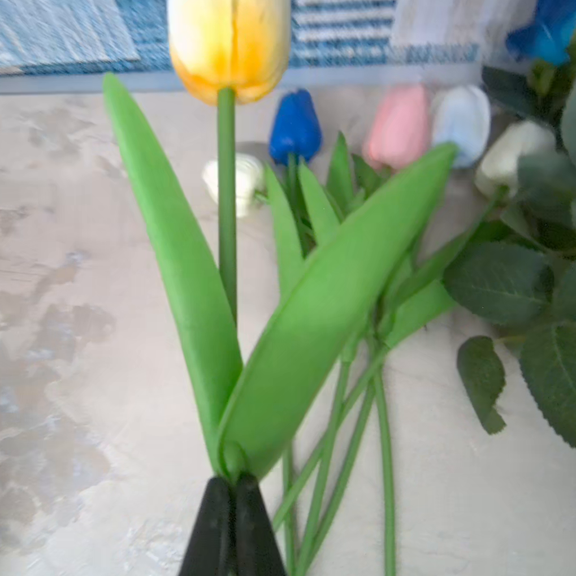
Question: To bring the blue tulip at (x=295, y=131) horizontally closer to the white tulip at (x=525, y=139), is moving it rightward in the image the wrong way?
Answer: no

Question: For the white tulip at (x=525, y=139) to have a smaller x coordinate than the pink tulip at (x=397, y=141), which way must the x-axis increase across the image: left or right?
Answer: left

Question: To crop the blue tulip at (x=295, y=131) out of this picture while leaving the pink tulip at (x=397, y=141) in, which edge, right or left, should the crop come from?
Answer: left

